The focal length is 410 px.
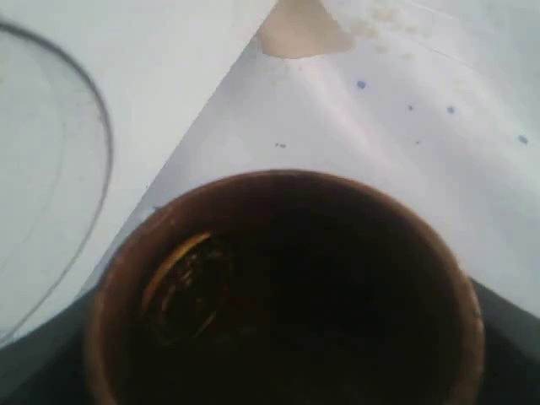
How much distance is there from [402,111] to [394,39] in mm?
107

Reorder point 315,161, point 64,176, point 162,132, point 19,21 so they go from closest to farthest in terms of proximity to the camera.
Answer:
point 19,21
point 64,176
point 162,132
point 315,161

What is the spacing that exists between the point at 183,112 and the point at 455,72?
333 millimetres

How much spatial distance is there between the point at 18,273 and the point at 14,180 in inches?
3.42

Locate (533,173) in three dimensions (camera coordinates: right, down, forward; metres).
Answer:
(0.290, -0.011, 0.460)

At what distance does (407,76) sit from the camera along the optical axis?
1.717 ft

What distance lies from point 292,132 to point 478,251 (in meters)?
0.246

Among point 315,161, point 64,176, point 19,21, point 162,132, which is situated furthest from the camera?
point 315,161

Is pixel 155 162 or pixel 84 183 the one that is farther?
pixel 155 162

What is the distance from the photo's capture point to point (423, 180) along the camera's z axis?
0.474 metres

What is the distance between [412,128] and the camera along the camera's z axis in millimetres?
499

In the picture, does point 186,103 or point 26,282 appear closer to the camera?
point 26,282

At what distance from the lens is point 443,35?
1.749 feet

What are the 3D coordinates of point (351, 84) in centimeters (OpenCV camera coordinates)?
(10.5, -12.6, 53.1)

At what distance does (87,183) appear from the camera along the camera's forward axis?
1.143 feet

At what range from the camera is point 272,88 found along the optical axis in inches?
21.36

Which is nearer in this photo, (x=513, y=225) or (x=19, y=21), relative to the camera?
(x=19, y=21)

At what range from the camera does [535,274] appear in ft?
1.386

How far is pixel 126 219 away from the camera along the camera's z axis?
1.415ft

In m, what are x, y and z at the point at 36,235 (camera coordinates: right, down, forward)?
(-0.178, 0.040, 0.322)

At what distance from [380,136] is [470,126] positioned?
0.336 feet

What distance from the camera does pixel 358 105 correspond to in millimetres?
519

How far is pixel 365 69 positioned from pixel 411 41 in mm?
69
